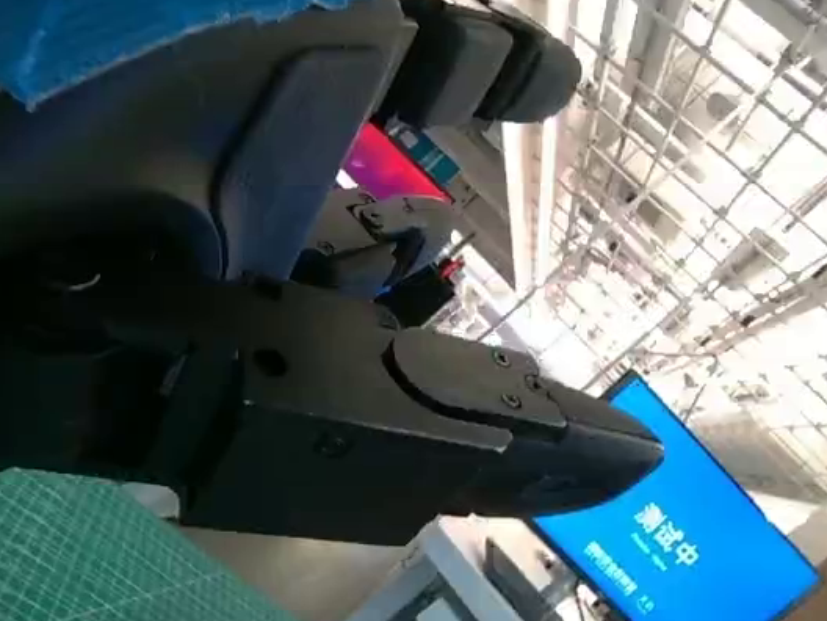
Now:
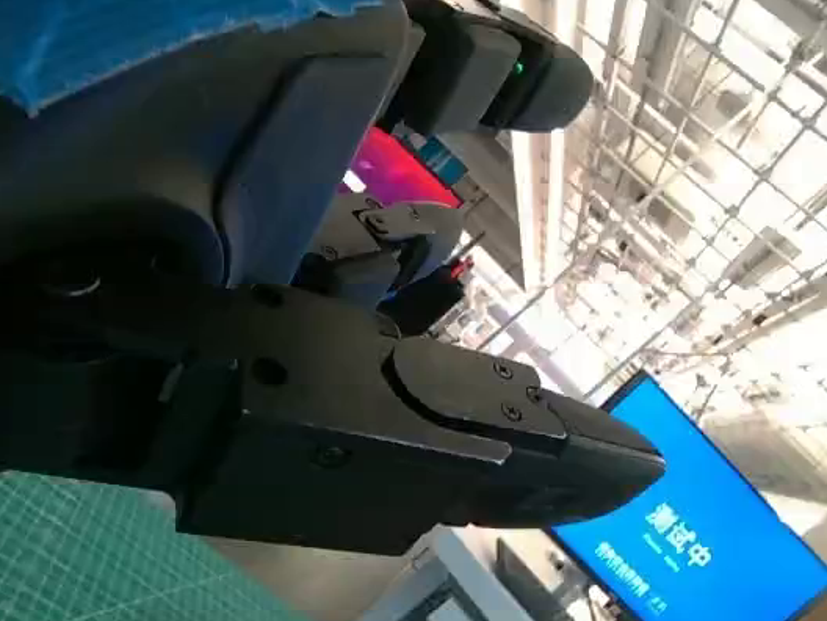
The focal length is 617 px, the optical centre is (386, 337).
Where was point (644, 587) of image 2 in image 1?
[632, 586]
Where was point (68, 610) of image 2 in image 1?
[52, 611]
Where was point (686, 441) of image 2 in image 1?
[677, 439]
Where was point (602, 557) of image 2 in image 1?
[591, 556]
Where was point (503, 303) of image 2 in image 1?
[493, 303]
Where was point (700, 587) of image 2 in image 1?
[688, 586]
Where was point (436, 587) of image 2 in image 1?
[425, 586]
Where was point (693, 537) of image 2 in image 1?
[680, 536]
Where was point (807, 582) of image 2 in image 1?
[791, 581]
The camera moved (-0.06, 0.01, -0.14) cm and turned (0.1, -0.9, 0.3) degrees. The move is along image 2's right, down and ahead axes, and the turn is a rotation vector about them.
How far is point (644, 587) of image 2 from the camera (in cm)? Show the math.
Match in image 1: (632, 586)
Lens distortion: small
Without the rotation = (632, 586) rotated by (-0.1, 0.9, -0.3) degrees = (645, 588)
Parallax in x = 645 − 644 = 1 px, too small to triangulate
Depth ≈ 108.1 cm
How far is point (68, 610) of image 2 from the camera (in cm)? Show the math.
Match in image 1: (52, 611)
Lens distortion: small
Without the rotation = (52, 611) rotated by (-0.1, 0.9, -0.3) degrees = (66, 612)
Parallax in x = 66 − 68 = -2 px, too small to triangulate
Depth ≈ 32.4 cm
